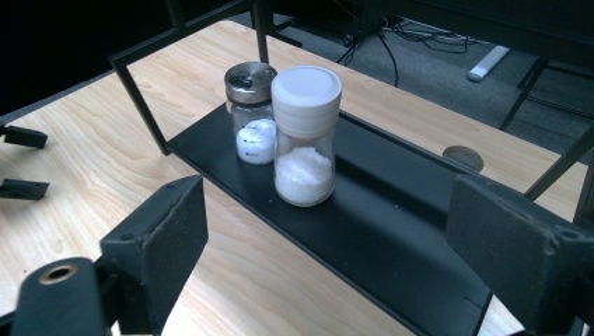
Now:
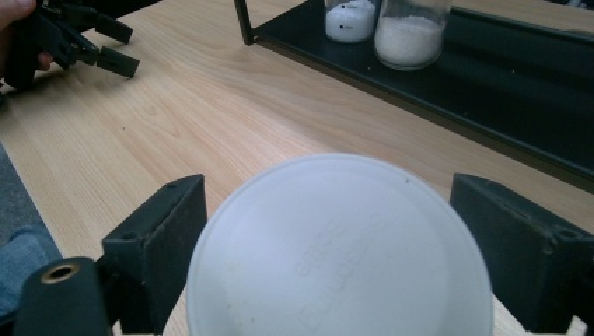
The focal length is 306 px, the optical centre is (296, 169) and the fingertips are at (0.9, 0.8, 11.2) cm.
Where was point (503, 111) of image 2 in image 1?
[380, 259]
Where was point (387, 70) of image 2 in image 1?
[286, 205]
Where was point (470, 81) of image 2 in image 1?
[357, 220]
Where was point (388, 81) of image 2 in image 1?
[285, 219]
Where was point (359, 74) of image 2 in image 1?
[258, 213]
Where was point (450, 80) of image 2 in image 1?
[340, 218]
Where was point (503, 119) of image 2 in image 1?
[378, 271]
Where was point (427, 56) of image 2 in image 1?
[321, 196]
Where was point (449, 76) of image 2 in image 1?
[340, 212]
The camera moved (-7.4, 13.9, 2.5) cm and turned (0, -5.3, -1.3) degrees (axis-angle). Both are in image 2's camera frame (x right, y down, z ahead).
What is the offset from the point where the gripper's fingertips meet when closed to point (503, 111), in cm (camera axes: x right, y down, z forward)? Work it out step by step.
In image 1: (380, 259)
Lens distortion: small
Without the rotation = (380, 259) rotated by (0, 5.3, 1.3) degrees = (409, 264)
Parallax in y = 264 − 111 = 153 px
Pixels from centre = 264 − 169 = 95 px
Depth = (focal length × move down − pixels from centre × move ahead) ÷ parallax = (306 × 13.9 − 95 × 2.5) ÷ 153 = (4253.4 − 237.5) ÷ 153 = 4015.9 ÷ 153 = 26.2 cm
Right of the camera ≈ 18.0 cm
Down from the camera ≈ -5.1 cm
From the fingertips = (right, down, depth) − fingertips = (18.0, -5.1, 26.2) − (0.9, 0.8, 11.2) = (17.1, -5.9, 15.0) cm
Between the fingers? no
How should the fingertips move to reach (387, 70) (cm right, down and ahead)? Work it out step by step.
In image 1: (286, 205)
Lens distortion: small
Without the rotation = (286, 205) rotated by (0, 5.3, 1.3) degrees = (314, 205)
Parallax in y = 205 − 70 = 135 px
Pixels from centre = 205 − 169 = 36 px
Depth = (focal length × move down − pixels from centre × move ahead) ÷ parallax = (306 × 13.9 − 36 × 2.5) ÷ 135 = (4253.4 − 90) ÷ 135 = 4163.4 ÷ 135 = 30.8 cm
Right of the camera = (x − centre x) × depth ÷ focal length = (387 − 296) × 30.8 ÷ 306 = 9.2 cm
Down from the camera = (y − centre y) × depth ÷ focal length = (70 − 169) × 30.8 ÷ 306 = -10.0 cm
From the fingertips = (right, down, depth) − fingertips = (9.2, -10.0, 30.8) − (0.9, 0.8, 11.2) = (8.3, -10.8, 19.6) cm
Between the fingers? no
